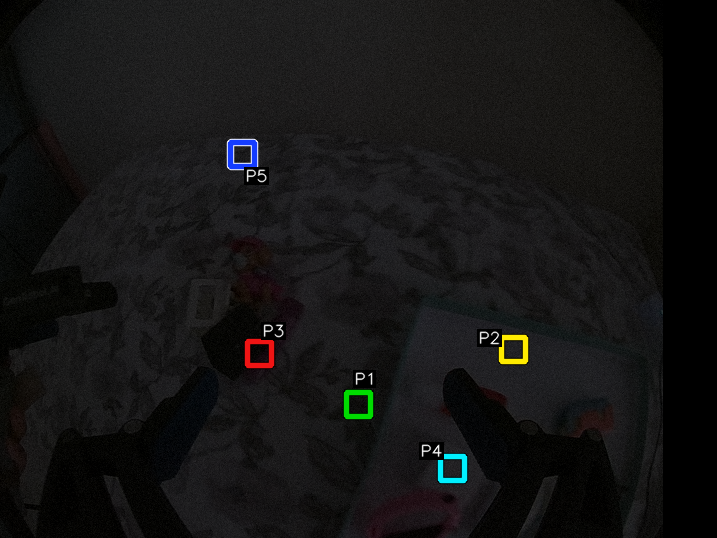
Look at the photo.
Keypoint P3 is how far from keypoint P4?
Somewhere around 7 in.

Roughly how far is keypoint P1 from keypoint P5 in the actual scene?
Straight line: 17 in.

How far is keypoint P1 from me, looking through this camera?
Looks like 7 in.

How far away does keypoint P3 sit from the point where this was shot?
I'd say 8 in.

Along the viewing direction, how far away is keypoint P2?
7 in, roughly.

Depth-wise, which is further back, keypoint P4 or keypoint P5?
My answer is keypoint P5.

